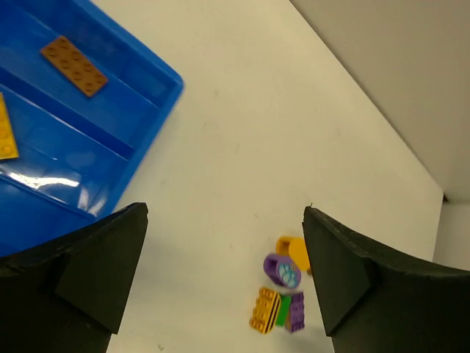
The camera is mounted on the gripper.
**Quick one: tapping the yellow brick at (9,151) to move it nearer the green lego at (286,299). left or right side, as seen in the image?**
left

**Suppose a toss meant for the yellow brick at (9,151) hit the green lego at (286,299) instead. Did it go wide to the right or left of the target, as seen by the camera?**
right

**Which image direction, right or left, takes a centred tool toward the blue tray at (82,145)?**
left

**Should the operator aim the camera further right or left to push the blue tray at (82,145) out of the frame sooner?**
right

